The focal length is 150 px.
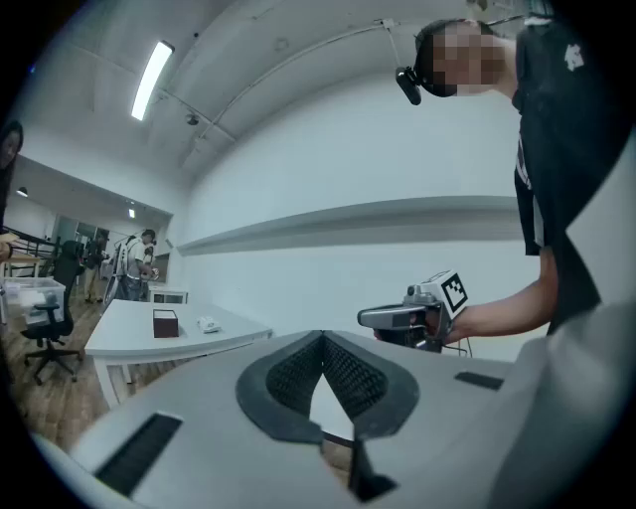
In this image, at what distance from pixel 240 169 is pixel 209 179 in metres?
1.09

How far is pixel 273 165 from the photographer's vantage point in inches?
44.27

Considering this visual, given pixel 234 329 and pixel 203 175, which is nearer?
pixel 234 329

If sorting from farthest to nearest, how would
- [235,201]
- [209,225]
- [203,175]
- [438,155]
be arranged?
[203,175], [209,225], [235,201], [438,155]

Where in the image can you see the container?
(166,323)

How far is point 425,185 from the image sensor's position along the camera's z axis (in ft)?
1.91

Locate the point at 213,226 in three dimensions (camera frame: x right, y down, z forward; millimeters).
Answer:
(-1161, -309, 1435)

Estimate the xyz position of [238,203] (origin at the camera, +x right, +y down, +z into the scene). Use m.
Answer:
(-0.732, -0.468, 1.241)

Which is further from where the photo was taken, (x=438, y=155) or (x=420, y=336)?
(x=438, y=155)

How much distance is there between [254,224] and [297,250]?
0.38 meters

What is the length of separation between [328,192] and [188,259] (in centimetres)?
267.2

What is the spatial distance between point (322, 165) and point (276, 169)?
1.418 ft

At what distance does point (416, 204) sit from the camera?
60.3 cm

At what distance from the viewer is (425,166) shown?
59.1cm

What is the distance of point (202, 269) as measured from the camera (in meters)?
1.71

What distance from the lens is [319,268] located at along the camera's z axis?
90.0 cm

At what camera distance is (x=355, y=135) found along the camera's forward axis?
0.81 m

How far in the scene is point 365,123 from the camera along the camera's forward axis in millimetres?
801
